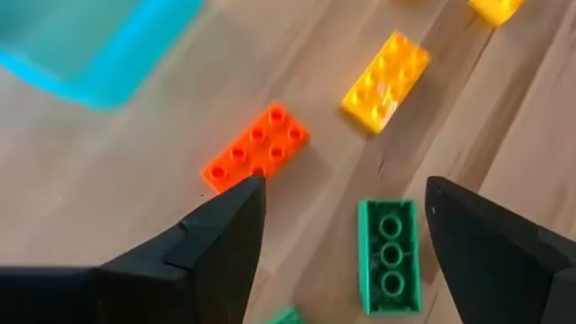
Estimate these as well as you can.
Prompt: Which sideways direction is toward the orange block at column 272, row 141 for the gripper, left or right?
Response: left

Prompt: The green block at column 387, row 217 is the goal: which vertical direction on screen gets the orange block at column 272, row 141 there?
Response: down

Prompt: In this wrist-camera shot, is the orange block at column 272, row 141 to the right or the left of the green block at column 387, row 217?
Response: left

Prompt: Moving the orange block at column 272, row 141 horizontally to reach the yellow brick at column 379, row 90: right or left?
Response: right

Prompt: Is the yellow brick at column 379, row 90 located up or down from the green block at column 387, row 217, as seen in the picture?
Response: up

